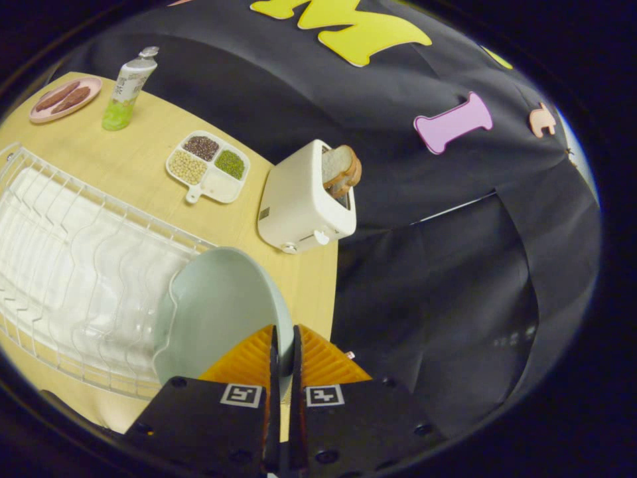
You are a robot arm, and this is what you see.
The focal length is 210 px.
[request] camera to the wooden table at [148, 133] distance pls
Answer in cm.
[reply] 29cm.
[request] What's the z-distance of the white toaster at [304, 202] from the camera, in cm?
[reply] 36cm.
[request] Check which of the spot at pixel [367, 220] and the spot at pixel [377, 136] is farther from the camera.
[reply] The spot at pixel [367, 220].
